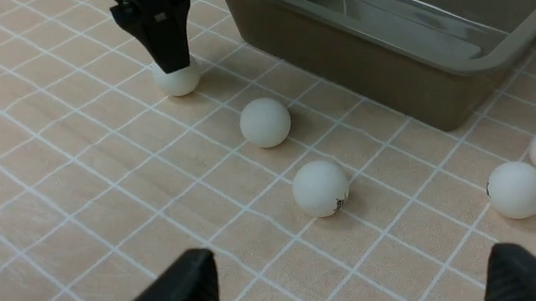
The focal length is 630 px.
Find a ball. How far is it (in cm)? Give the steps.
Position in the image: (517, 184)
Edge pixels: (516, 161), (516, 218)
Apparent span = 218 - 161 = 57 px
Physical span: about 3.9 cm
Distance = focal length * physical span / apparent span = 630 * 3.9 / 57 = 43.1 cm
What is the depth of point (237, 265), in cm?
42.1
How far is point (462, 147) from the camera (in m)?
0.51
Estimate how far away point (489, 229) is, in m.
0.44
